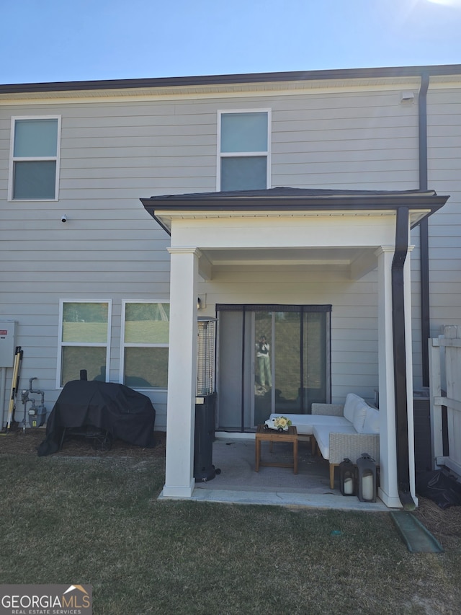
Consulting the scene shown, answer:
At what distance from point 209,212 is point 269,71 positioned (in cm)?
361

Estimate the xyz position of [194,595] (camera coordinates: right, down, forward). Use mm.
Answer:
(-227, 1826, 2576)

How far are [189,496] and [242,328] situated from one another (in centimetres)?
305

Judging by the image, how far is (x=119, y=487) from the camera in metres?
4.32

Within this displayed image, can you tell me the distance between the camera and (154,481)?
445cm

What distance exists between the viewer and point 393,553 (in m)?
3.10

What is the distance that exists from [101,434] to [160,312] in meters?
2.01

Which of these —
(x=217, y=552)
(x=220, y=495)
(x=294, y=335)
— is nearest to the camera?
(x=217, y=552)

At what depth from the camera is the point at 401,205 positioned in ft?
12.6

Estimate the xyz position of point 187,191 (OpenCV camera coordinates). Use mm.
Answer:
(-689, -1866, 6523)

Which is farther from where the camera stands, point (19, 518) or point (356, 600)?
point (19, 518)

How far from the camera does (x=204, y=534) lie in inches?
131

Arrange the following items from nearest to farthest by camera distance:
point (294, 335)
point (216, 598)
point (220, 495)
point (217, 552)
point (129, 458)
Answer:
point (216, 598) < point (217, 552) < point (220, 495) < point (129, 458) < point (294, 335)

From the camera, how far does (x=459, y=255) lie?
6.01 metres

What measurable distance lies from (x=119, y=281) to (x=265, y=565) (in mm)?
4741

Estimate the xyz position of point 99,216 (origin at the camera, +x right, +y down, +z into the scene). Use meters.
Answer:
(-2.14, -1.48, 6.63)

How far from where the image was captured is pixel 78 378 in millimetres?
6570

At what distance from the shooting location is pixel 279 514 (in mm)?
3693

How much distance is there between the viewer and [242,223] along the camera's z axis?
4121 mm

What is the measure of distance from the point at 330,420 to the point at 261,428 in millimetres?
1101

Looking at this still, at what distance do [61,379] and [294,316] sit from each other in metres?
3.90

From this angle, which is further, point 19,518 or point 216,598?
point 19,518

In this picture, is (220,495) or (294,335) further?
(294,335)
